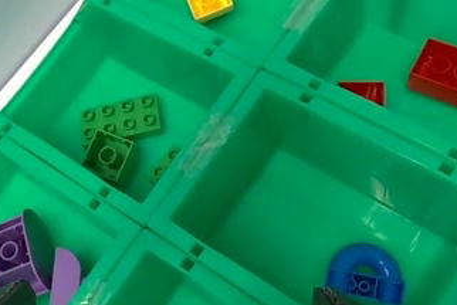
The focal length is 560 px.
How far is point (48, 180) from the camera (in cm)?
35.0
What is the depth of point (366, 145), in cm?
32.0
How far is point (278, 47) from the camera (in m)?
0.343
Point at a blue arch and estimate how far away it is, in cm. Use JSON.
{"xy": [385, 287], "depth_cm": 34.6}
